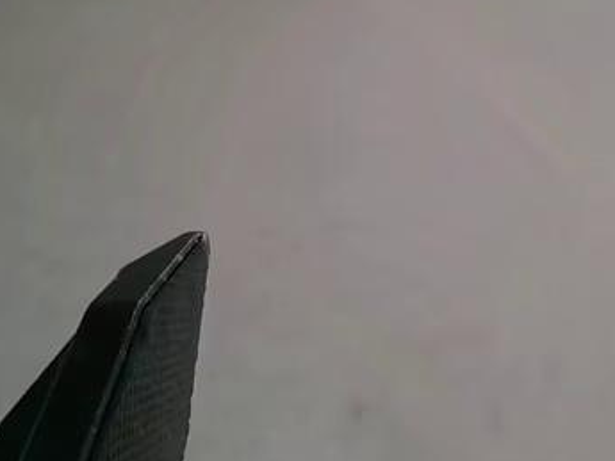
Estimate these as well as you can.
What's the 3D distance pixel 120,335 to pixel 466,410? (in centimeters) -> about 13.2 cm
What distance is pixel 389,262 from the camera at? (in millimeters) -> about 228 mm
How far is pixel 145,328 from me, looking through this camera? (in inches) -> about 3.2 in
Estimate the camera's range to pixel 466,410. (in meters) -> about 0.190 m
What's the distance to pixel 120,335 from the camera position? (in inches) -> about 3.1 in
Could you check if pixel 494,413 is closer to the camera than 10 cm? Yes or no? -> no
